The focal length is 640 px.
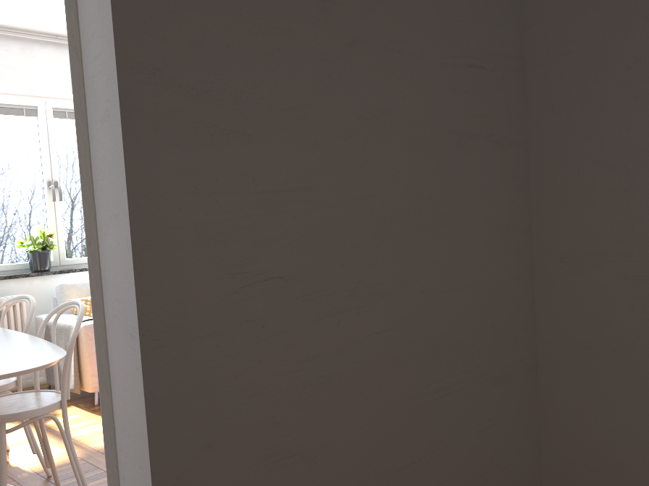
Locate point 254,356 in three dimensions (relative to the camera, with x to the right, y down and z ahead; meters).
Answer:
(-0.11, 0.18, 1.03)

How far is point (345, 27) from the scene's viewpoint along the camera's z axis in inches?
46.8

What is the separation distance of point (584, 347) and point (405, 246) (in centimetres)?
61

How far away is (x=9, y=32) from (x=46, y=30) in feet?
0.91

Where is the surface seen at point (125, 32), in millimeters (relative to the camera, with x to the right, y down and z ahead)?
(-271, -288, 891)

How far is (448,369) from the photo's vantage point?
1394 mm

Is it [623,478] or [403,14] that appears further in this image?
[623,478]

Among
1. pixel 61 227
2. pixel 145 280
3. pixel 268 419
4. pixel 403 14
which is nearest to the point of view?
pixel 145 280

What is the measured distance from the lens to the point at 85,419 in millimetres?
4236

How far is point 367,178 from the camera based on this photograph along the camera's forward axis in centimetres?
122

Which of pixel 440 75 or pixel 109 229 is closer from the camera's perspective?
pixel 109 229

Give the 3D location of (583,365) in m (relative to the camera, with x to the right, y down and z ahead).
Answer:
(0.64, 0.31, 1.58)

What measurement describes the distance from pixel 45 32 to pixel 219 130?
5.14 m

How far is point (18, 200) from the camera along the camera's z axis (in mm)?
5537

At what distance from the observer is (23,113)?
18.3 ft

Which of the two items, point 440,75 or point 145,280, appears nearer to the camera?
point 145,280

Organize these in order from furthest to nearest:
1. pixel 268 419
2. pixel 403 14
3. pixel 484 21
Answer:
1. pixel 484 21
2. pixel 403 14
3. pixel 268 419

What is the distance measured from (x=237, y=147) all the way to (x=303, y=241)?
0.20m

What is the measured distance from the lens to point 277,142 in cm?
107

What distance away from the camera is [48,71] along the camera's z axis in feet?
18.0

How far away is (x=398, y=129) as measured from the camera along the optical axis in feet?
4.23

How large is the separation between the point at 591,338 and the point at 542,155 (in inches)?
18.5

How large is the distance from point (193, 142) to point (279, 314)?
0.31 metres
